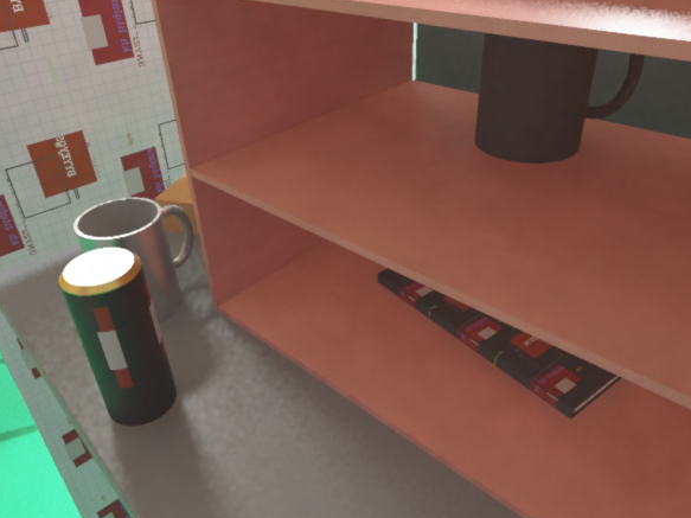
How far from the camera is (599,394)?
442mm

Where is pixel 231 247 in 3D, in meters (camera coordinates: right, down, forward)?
(-0.107, -0.011, 0.536)

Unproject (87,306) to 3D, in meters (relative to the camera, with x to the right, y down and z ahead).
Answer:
(-0.167, 0.031, 0.370)

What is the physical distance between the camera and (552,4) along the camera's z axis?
0.835 feet

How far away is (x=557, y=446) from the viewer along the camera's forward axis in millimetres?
405

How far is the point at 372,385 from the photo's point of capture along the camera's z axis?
458mm

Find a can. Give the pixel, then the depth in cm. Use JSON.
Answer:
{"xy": [120, 334], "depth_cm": 38.7}

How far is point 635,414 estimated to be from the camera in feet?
1.40

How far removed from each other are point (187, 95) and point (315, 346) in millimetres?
232

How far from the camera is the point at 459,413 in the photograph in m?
0.43

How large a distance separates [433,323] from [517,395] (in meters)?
0.10

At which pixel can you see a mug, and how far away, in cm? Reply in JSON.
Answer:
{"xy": [539, 97], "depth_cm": 42.5}

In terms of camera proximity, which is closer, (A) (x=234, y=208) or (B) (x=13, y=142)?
(A) (x=234, y=208)

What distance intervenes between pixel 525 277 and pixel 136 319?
25.5cm

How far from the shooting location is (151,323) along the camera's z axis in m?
0.41

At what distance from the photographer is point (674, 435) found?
0.41 meters

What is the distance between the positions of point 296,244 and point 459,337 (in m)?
0.20
